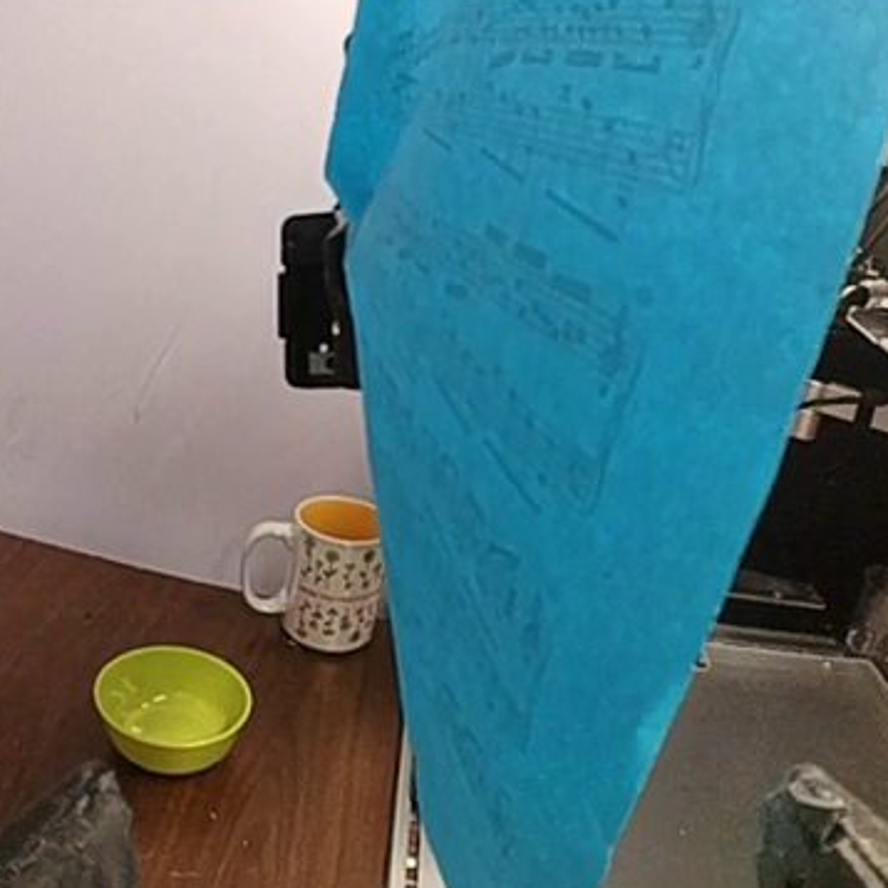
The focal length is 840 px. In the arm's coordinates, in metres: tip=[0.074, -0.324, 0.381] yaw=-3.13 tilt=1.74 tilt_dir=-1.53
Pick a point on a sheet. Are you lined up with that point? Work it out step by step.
Sheet: pixel (618, 318)
Going straight down, the gripper lands: below the picture
Gap right in the picture ≈ 0.009 m
Gap up in the picture ≈ 0.017 m
Picture right, in the arm's axes = (cos(yaw), sin(yaw)) = (cos(-3.13), sin(-3.13)) = (-1.000, -0.012)
Picture up, in the arm's axes = (-sin(yaw), cos(yaw)) = (0.012, -1.000)
Move = gap right × picture right + gap up × picture up = 0.009 × (-1.000, -0.012) + 0.017 × (0.012, -1.000) = (-0.009, -0.017) m
Goal = tip + move = (0.074, -0.324) + (-0.009, -0.017) = (0.065, -0.341) m
Distance to move = √((-0.009)² + (-0.017)²) = 0.019 m
Lined up (within 0.02 m)? 0.019 < 0.02, so yes
